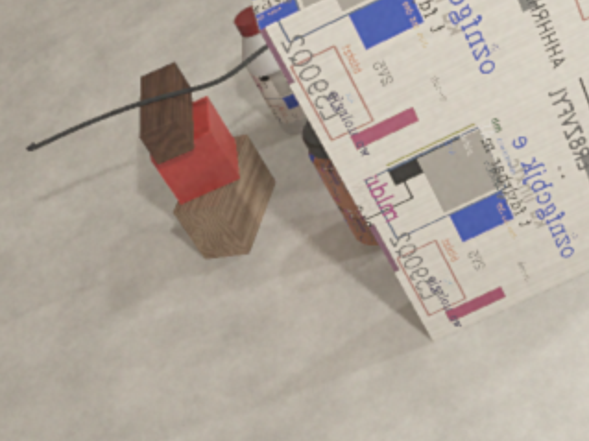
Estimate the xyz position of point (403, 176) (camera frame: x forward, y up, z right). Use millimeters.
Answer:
(779, 28, 70)

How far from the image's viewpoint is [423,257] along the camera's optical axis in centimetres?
82.3

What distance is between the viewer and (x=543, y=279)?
2.800ft

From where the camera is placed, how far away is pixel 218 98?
1.231 meters

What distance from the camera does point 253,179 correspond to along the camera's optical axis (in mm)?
1055

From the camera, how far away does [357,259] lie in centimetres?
97.1

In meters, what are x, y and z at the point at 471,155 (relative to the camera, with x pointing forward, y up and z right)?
(0.778, 0.041, 0.113)

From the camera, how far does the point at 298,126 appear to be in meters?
1.120

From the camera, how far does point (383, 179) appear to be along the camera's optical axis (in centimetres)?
77.8

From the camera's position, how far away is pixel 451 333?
87.0 cm

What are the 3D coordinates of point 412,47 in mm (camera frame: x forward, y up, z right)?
(722, 103, 70)

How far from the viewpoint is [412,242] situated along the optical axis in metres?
0.814

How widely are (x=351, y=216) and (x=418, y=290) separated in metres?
0.126
